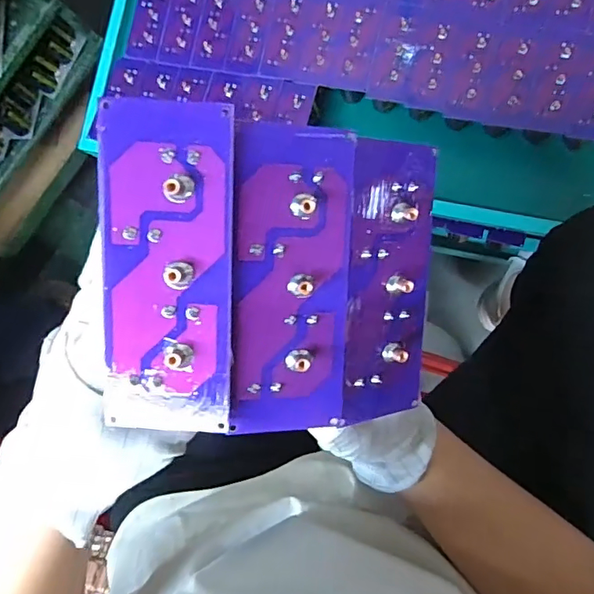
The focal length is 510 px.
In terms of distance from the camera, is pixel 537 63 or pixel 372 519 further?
pixel 537 63

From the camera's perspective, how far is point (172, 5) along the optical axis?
79.1cm

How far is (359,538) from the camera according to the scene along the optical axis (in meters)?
0.350

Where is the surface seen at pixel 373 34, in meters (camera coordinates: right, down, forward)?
(0.109, -0.368, 0.703)

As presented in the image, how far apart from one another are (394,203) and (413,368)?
3.43 inches

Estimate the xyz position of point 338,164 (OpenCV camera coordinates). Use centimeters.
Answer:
(1.9, -5.8, 22.1)

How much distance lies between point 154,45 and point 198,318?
71.0 cm

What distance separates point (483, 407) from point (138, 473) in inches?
12.80

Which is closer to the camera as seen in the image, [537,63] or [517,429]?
[517,429]

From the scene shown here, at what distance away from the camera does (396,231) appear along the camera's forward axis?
24.2 cm

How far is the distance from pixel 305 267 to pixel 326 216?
25 millimetres

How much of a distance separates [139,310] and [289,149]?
3.68 inches

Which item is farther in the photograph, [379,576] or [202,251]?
[379,576]

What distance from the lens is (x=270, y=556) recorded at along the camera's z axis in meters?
0.292

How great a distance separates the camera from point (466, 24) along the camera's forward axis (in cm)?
67.2

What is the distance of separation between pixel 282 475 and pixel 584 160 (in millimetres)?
590

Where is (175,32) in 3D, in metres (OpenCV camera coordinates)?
(-0.178, -0.396, 0.785)

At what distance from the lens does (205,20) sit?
779 millimetres

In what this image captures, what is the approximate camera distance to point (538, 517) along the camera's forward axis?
1.045 feet

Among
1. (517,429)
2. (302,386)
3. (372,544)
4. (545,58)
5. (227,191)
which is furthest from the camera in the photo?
(545,58)

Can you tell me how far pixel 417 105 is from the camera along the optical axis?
68.5 centimetres

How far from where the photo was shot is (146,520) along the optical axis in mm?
433

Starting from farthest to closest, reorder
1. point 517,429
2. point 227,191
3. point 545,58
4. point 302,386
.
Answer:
point 545,58 → point 517,429 → point 302,386 → point 227,191
